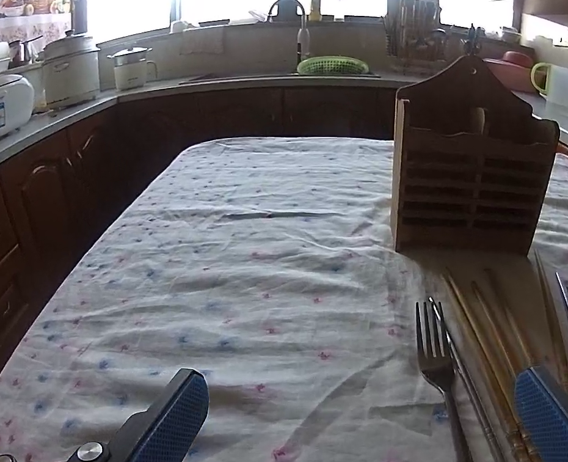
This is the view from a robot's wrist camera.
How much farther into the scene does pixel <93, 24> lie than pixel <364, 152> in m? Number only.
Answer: 1.310
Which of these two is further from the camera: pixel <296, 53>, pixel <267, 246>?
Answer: pixel <296, 53>
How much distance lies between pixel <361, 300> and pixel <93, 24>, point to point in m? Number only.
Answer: 2.513
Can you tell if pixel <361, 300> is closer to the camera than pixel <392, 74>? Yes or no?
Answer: yes
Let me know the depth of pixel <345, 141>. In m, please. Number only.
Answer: 0.663
